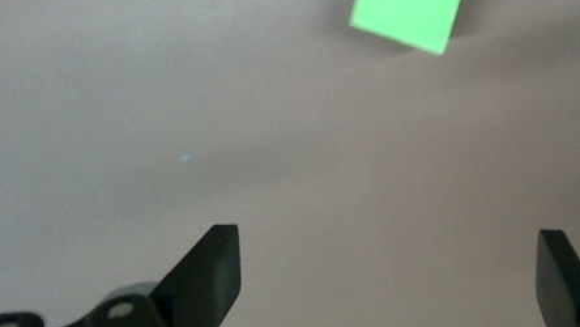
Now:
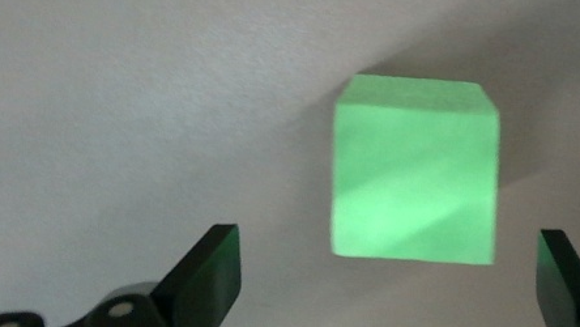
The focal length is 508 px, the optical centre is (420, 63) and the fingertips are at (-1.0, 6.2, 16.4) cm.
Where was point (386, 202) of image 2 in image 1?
out of view
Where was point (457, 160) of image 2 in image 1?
out of view
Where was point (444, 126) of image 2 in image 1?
out of view
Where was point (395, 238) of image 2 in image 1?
[390, 22]
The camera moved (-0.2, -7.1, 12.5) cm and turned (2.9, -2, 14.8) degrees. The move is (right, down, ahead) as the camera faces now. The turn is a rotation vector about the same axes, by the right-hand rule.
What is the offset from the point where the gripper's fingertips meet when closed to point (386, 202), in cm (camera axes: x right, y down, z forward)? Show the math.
Same point in image 1: out of view, so can't triangulate
Depth ≈ 18.7 cm
Right of the camera = (x - centre x) · depth / focal length = (386 - 420) · 18.7 / 508 = -1.3 cm
Down from the camera = (y - centre y) · depth / focal length = (202 - 63) · 18.7 / 508 = 5.1 cm
From the fingertips = (right, down, depth) - fingertips = (-1.3, 5.1, 18.7) - (-1.0, 6.2, 16.4) = (-0.3, -1.1, 2.3) cm
Would closing now pinch that exact spot? no
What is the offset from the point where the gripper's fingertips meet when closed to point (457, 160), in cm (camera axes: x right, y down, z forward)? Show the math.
Same point in image 1: out of view, so can't triangulate
Depth ≈ 18.5 cm
Right of the camera = (x - centre x) · depth / focal length = (457 - 420) · 18.5 / 508 = 1.3 cm
Down from the camera = (y - centre y) · depth / focal length = (160 - 63) · 18.5 / 508 = 3.5 cm
From the fingertips = (right, down, depth) - fingertips = (1.3, 3.5, 18.5) - (-1.0, 6.2, 16.4) = (2.3, -2.7, 2.1) cm
Would closing now pinch that exact spot? no
